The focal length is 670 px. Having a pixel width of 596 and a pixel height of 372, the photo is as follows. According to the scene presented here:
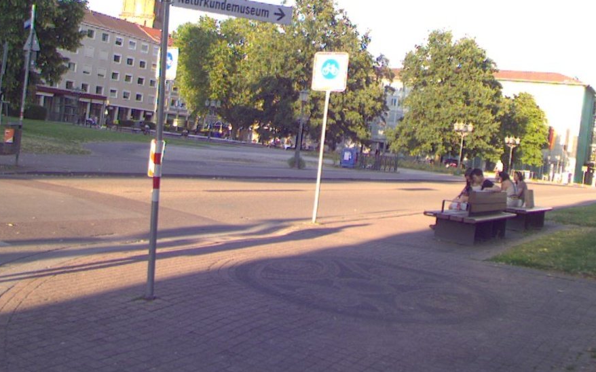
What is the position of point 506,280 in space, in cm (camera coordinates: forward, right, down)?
(812, 251, 109)

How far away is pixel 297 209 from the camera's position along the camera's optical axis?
14666mm

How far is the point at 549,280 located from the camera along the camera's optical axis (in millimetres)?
8329

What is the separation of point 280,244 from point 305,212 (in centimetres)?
529

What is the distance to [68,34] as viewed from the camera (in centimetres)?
2168

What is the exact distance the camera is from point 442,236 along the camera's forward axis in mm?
11194

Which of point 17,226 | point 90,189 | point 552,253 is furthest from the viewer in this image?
point 90,189

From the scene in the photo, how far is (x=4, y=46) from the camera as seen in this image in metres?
20.8

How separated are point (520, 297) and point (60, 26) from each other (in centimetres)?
1910

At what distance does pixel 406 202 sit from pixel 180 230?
11.1 meters

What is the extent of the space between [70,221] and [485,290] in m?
5.66

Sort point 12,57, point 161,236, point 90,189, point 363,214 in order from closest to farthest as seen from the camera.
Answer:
point 161,236 → point 90,189 → point 363,214 → point 12,57

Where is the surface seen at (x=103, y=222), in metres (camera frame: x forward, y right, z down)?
(9.76, -2.81, 0.51)

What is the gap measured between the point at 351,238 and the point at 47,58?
15205 millimetres

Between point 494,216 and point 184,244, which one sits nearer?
point 184,244

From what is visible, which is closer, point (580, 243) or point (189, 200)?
point (580, 243)

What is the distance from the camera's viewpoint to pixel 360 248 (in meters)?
9.51

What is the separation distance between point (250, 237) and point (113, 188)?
5154 millimetres

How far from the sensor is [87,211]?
10.4 meters

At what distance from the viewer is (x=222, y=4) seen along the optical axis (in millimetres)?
5498

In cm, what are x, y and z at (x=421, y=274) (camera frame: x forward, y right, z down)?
(811, 149, 103)

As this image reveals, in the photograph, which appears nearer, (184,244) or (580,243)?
(184,244)

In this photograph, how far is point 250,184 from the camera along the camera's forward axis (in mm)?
19555
